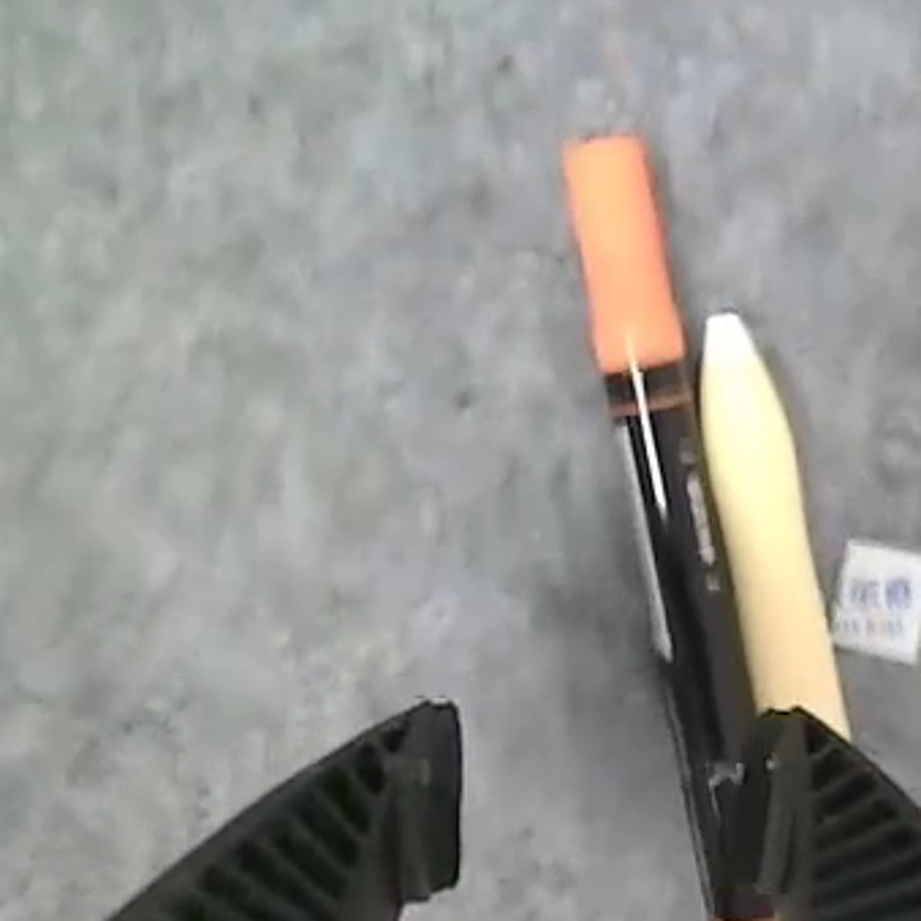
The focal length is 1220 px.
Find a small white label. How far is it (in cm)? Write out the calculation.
Pixel: (887, 596)
Edges: (872, 657), (896, 551)
Apparent size = sqrt((896 - 872)^2 + (657 - 551)^2) = 109 px
Physical size: about 1.4 cm
Depth = focal length * physical size / apparent size = 1220 * 1.4 / 109 = 15.7 cm
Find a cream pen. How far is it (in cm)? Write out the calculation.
Pixel: (767, 533)
Edges: (724, 537), (805, 522)
Apparent size = sqrt((805 - 724)^2 + (537 - 522)^2) = 82 px
Physical size: about 1.0 cm
Depth = focal length * physical size / apparent size = 1220 * 1.0 / 82 = 14.9 cm
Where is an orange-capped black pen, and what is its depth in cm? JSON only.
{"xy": [658, 520], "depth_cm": 14.7}
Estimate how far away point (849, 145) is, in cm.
15.1
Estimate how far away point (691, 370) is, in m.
0.151
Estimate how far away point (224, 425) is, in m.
0.146
